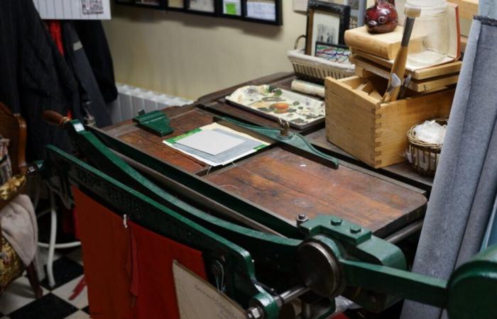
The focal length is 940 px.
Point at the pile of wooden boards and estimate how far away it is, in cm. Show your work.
Pixel: (385, 53)
Opposite edges: (345, 37), (456, 81)
Span in the image = sqrt((456 - 345)^2 + (81 - 37)^2) = 119 px
True span: about 30.0 cm
Depth = focal length * true span / span in the image = 940 * 30.0 / 119 = 237.0 cm
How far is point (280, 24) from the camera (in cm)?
329.3
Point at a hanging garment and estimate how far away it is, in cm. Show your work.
Pixel: (84, 78)
Opposite edges: (64, 21), (100, 126)
Span in the image = sqrt((100 - 64)^2 + (126 - 21)^2) = 111 px
True span: about 43.3 cm
Depth = focal length * true span / span in the image = 940 * 43.3 / 111 = 366.7 cm
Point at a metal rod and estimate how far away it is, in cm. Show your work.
Pixel: (395, 282)
Opposite edges: (343, 268), (446, 295)
Span in the image = sqrt((446 - 343)^2 + (295 - 268)^2) = 106 px
True span: about 20.2 cm
Depth = focal length * true span / span in the image = 940 * 20.2 / 106 = 179.1 cm
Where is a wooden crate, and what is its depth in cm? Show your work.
Pixel: (376, 118)
Opposite edges: (326, 120), (447, 115)
Span in the image = sqrt((447 - 326)^2 + (120 - 115)^2) = 121 px
True span: about 30.2 cm
Depth = focal length * true span / span in the image = 940 * 30.2 / 121 = 234.6 cm
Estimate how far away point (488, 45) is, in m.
1.980
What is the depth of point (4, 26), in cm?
337.2
